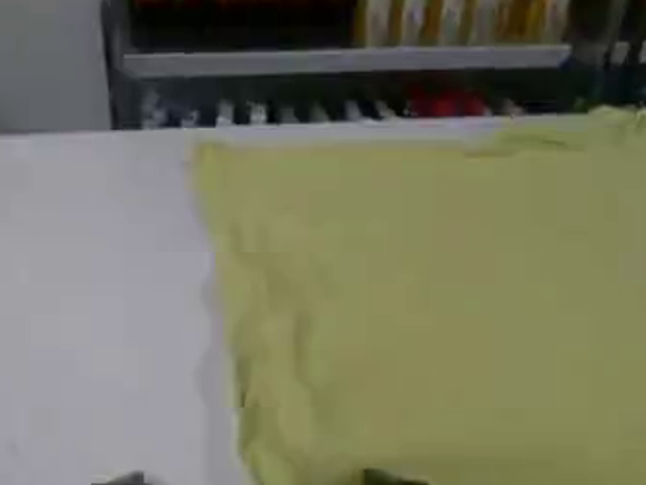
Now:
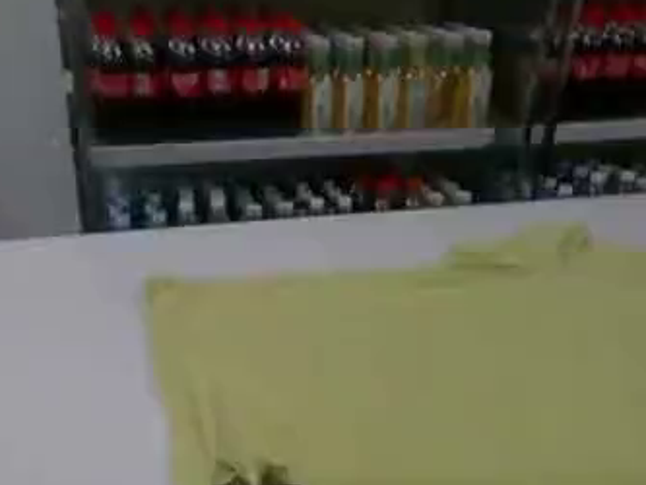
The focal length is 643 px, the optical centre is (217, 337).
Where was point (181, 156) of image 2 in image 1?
[222, 66]
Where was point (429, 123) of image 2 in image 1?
[498, 37]
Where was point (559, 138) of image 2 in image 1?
[645, 59]
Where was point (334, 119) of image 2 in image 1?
[390, 31]
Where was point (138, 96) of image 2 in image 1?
out of view
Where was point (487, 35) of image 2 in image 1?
out of view
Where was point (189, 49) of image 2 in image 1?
out of view
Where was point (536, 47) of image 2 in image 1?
out of view
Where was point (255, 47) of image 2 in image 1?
out of view
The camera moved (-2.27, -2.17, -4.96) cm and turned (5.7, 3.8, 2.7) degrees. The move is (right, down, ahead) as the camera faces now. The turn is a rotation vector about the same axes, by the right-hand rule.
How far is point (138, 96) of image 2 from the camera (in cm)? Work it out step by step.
In image 1: out of view, so can't triangulate
Estimated depth: about 129.2 cm
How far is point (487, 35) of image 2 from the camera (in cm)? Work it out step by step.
In image 1: out of view, so can't triangulate
Estimated depth: about 136.5 cm
